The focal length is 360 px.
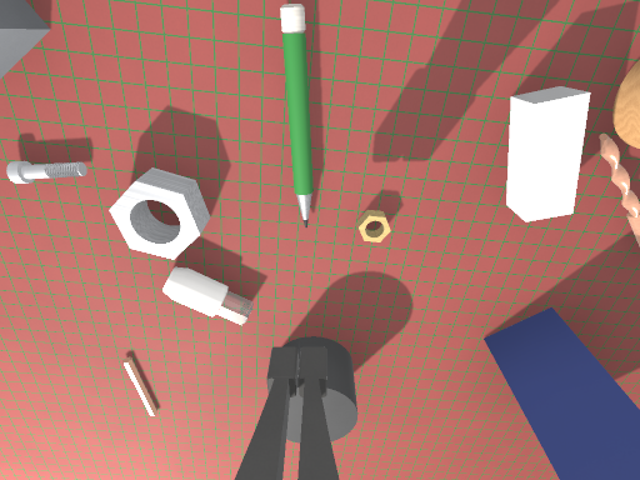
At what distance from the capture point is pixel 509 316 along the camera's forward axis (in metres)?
0.197

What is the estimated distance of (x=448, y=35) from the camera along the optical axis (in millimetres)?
132

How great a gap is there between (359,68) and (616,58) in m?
0.096

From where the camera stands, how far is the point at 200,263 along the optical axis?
0.180 metres

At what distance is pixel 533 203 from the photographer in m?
0.145

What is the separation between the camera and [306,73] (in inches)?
5.23

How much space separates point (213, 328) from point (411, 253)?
11.5 centimetres

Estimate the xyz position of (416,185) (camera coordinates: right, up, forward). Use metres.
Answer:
(0.043, 0.024, 0.160)

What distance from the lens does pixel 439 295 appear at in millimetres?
190

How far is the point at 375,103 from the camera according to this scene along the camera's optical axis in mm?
143

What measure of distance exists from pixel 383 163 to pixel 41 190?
151mm

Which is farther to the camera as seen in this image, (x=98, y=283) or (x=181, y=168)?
(x=98, y=283)

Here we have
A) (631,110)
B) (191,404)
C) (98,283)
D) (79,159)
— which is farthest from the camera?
(191,404)

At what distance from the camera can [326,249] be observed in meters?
0.176

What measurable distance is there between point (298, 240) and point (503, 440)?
8.31 inches

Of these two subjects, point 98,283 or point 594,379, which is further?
point 98,283

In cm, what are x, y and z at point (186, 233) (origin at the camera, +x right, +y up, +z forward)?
(-5.6, 0.3, 15.3)
